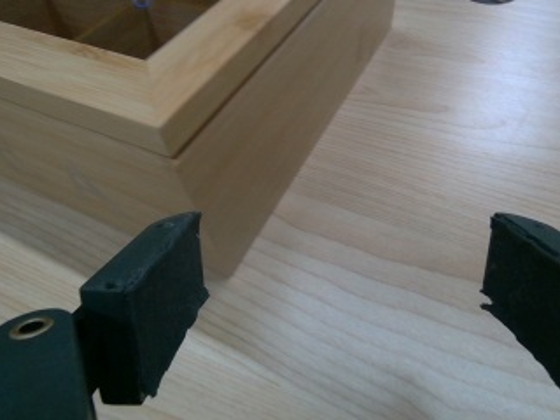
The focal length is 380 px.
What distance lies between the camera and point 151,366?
0.07 metres

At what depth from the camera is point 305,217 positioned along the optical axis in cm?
18.8

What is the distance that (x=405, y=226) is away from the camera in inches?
7.04

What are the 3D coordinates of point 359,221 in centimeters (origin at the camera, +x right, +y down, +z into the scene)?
(3.9, 0.6, 18.3)

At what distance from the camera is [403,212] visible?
183 mm

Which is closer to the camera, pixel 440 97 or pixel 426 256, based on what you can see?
pixel 426 256

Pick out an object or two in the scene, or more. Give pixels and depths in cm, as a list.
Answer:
- box [231,112]: 13.4 cm

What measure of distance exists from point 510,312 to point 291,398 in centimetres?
8.9

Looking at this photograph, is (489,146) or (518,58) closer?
(489,146)

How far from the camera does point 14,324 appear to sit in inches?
2.49

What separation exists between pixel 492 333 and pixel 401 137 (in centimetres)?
11.4

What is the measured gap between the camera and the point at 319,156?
0.21 m

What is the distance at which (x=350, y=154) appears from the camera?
0.21 meters

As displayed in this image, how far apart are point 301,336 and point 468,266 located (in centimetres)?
8.0

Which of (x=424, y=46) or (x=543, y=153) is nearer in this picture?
(x=543, y=153)

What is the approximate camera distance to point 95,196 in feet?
0.57

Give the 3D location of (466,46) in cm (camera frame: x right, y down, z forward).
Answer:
(13.2, -11.6, 25.7)

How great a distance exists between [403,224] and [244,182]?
79mm
